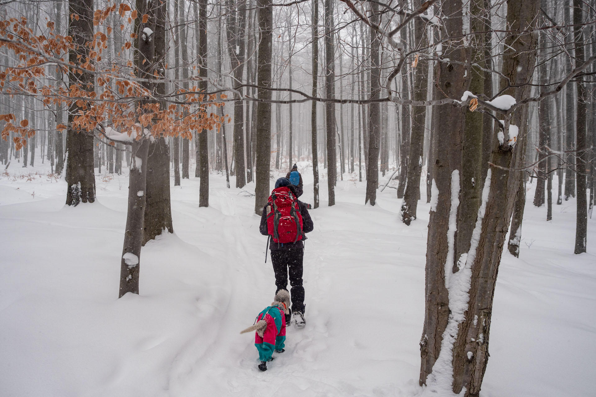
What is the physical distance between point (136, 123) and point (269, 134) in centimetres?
616

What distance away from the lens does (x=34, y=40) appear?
2438mm

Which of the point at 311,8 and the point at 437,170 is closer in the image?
the point at 437,170

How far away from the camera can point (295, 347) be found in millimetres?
3543

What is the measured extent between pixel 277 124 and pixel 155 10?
21825 millimetres

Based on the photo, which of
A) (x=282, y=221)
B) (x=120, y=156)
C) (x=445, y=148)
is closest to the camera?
(x=445, y=148)

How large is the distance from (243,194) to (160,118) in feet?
33.6

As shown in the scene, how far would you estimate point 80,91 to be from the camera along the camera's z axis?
2.98m

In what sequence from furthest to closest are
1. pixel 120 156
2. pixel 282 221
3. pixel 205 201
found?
pixel 120 156
pixel 205 201
pixel 282 221

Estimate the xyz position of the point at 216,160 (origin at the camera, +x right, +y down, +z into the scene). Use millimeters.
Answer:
(-7553, -3509, 27625)

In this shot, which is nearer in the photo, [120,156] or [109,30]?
[109,30]

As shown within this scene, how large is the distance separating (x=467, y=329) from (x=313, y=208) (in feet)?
31.0

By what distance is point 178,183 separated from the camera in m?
17.6

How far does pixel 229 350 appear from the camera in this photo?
3396mm

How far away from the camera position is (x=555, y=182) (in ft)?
86.5

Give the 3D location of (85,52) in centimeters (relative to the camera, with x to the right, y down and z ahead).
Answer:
(-289, -199, 403)

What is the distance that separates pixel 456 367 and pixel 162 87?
5.56m

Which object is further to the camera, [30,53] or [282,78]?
[282,78]

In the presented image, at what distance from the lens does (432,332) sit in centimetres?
255

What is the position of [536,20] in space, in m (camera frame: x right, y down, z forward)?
(2.48, -1.85, 3.09)

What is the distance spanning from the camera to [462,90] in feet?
7.90

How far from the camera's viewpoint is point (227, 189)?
16.3 meters

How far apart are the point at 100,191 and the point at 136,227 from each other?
13560mm
